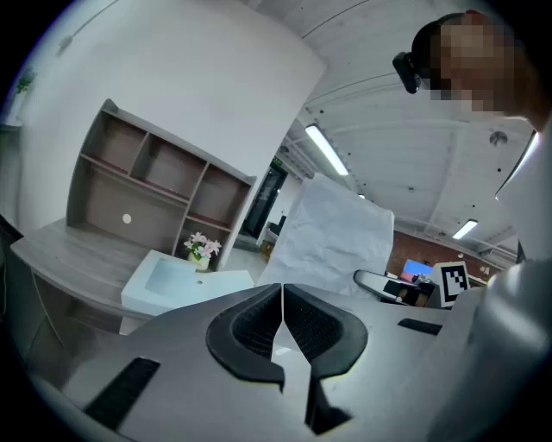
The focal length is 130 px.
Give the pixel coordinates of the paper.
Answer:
(335, 232)

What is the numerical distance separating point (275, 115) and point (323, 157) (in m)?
2.277

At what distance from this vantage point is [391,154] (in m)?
1.592

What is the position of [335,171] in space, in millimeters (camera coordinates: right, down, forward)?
(1392, -1215, 2968)

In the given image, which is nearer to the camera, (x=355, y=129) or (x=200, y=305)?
(x=200, y=305)

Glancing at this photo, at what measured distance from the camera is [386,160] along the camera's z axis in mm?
1772

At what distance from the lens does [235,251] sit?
11.074 feet

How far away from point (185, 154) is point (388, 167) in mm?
2919

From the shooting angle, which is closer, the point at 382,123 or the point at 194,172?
the point at 194,172

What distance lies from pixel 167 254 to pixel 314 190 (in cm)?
84.7

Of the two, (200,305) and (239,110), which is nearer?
(200,305)

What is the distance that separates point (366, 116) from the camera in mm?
1258

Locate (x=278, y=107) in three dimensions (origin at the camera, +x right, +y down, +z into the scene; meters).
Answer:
(-0.004, -0.798, 0.753)

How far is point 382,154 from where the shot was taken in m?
1.732

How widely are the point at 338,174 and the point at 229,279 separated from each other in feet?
10.934

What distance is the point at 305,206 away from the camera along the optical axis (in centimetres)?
24.8

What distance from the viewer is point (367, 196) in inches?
131.80

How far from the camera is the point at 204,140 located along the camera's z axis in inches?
23.14
